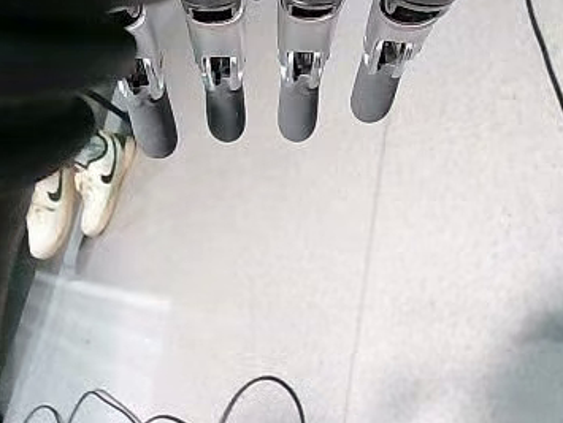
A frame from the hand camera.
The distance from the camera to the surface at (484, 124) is 0.574 m.
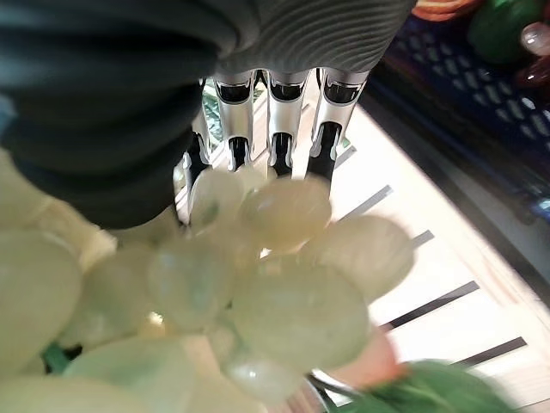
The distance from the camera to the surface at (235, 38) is 0.059 m.
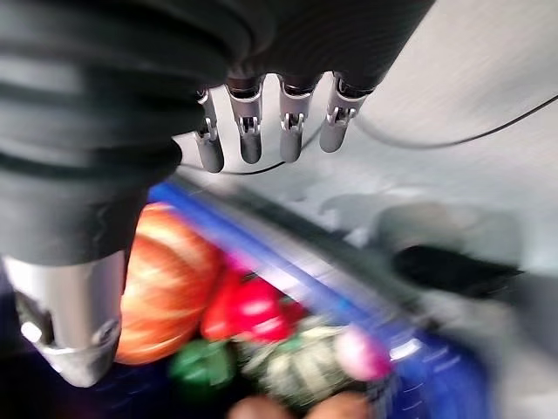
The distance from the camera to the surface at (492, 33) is 0.443 m.
